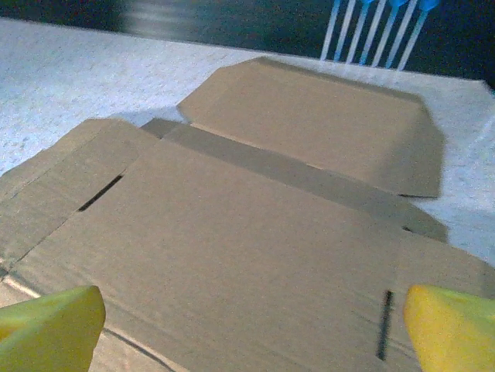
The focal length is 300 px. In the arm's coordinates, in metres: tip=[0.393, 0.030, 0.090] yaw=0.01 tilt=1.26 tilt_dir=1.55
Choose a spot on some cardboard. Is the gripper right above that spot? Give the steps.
Cardboard: at (373, 135)
Going straight down, the gripper lands at: (237, 371)
Error right in the picture ~ 0.133 m
Error up in the picture ~ 0.216 m
Picture right, in the arm's axes = (cos(yaw), sin(yaw)) = (cos(0.01), sin(0.01)) = (1.000, 0.010)
Picture up, in the arm's axes = (-sin(yaw), cos(yaw)) = (-0.010, 1.000)
Move = error right * picture right + error up * picture up = 0.133 * (1.000, 0.010) + 0.216 * (-0.010, 1.000) = (0.131, 0.217) m
Target = tip + move = (0.393, 0.030) + (0.131, 0.217) = (0.524, 0.247) m
Length of the move = sqrt(0.131**2 + 0.217**2) = 0.253 m
Lined up (within 0.02 m)? 0.253 >= 0.02, so no
